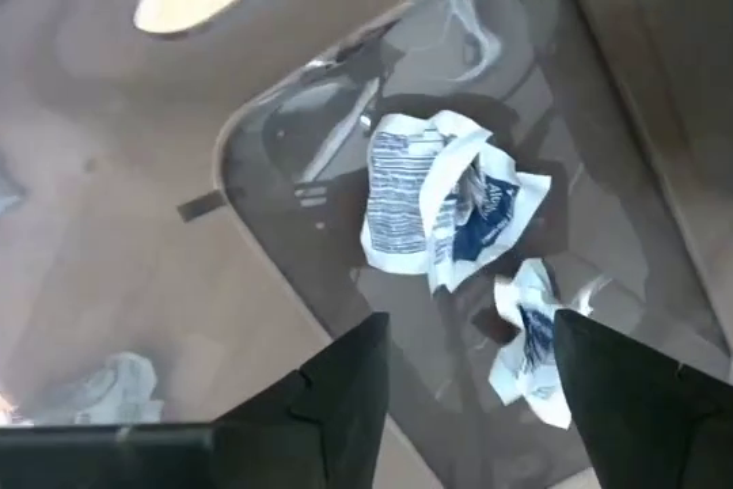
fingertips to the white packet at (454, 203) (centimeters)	3
